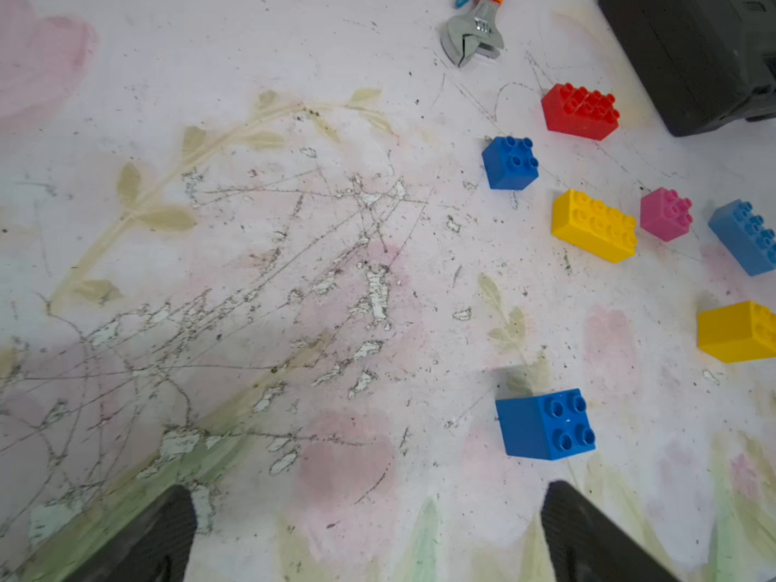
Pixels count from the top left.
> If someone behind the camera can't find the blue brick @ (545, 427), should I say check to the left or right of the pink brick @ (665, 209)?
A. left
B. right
A
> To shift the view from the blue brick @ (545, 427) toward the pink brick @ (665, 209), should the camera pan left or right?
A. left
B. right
B
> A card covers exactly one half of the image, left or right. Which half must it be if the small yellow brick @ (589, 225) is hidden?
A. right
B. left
A
